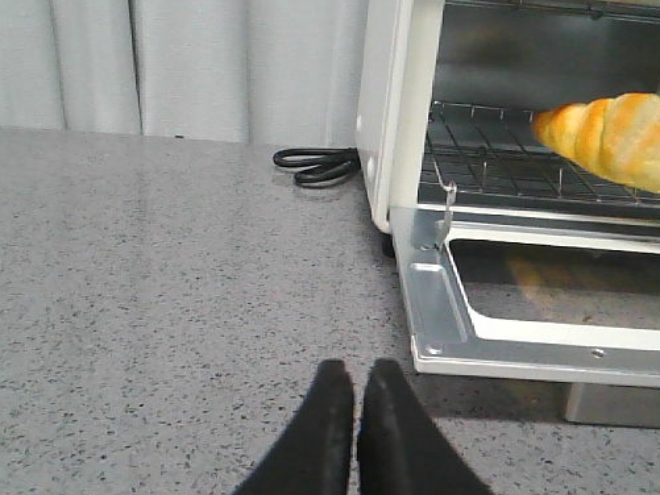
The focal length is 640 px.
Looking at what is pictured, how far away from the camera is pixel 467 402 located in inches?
12.08

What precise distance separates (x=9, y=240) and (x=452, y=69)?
38.9cm

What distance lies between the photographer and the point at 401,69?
37.3cm

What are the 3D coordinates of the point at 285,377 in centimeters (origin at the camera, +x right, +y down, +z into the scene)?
(-2.1, 6.2, 31.5)

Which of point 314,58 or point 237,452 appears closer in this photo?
point 237,452

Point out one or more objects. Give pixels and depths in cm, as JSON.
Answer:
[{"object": "bread", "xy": [658, 150], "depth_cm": 36.9}]

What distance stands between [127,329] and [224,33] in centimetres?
36.7

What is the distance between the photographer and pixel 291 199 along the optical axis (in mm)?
529

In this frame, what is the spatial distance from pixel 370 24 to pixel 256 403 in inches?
13.10

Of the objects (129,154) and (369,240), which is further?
(129,154)

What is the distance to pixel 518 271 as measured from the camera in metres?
0.433

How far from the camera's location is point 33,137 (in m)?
0.621

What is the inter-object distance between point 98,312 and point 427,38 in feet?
0.781

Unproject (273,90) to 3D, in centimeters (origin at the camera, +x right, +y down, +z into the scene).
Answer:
(-5.7, -16.0, 65.2)

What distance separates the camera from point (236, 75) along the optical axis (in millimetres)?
635

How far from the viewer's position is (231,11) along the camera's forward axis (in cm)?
60.8

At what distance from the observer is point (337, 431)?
0.289 feet

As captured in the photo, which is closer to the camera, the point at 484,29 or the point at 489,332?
the point at 489,332
